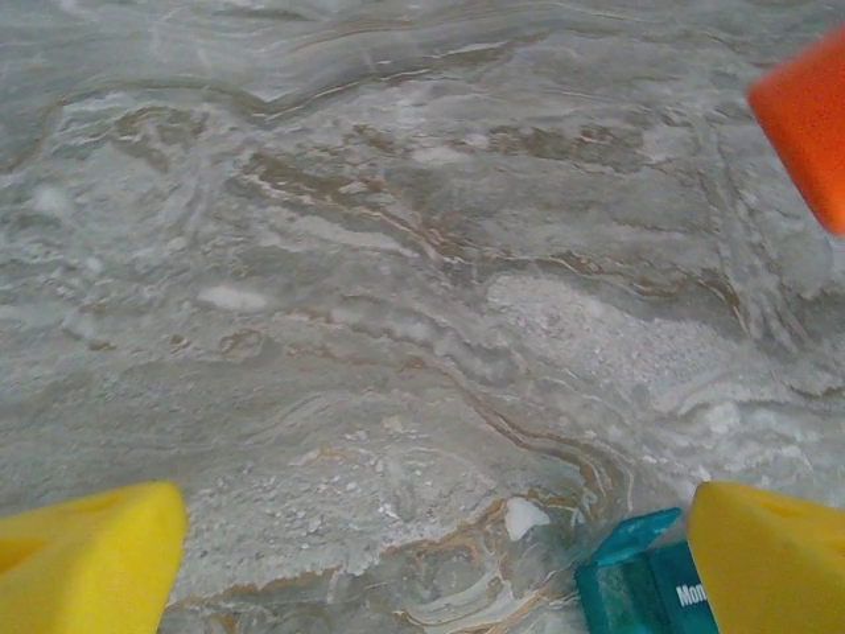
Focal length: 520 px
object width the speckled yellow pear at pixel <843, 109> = Speckled yellow pear not found.
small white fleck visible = True.
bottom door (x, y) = Not in frame.
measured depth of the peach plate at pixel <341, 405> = Can't see any peach plate.
